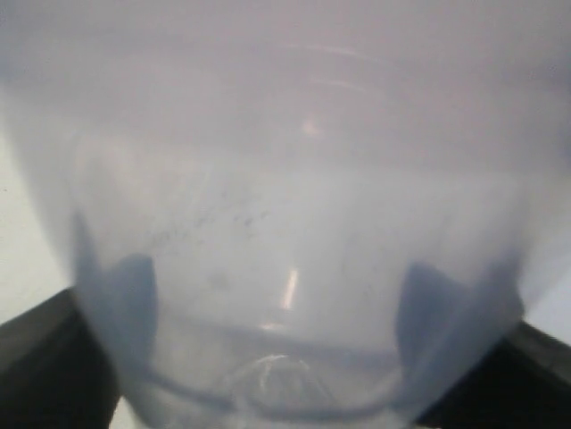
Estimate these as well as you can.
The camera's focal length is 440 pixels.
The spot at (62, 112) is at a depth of 0.272 meters.
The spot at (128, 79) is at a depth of 0.288 meters.
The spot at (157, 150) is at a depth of 0.255 meters.
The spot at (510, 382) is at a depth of 0.081 meters.
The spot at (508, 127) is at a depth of 0.279 meters.
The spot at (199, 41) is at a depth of 0.305 meters.
